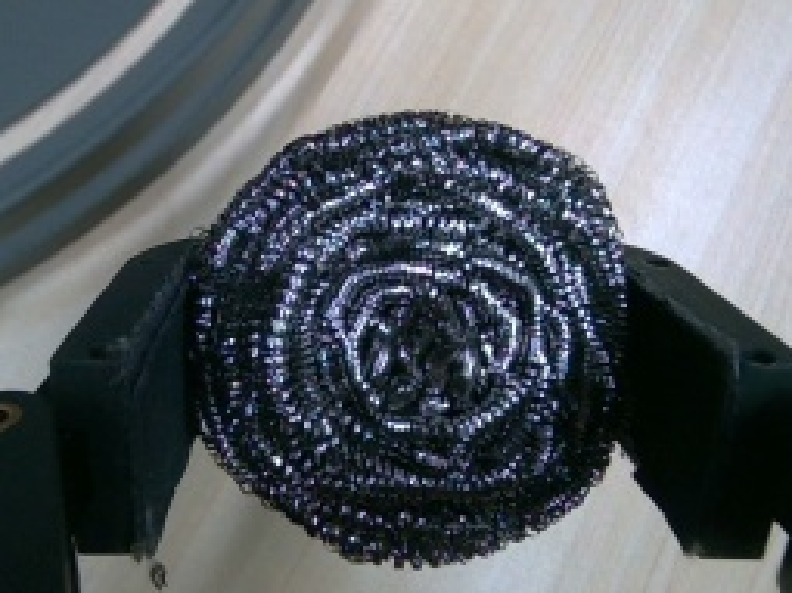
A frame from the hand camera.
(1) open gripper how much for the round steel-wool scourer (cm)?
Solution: I'd put it at 5.4 cm.
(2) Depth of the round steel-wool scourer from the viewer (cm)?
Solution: Roughly 8.1 cm from the viewpoint.
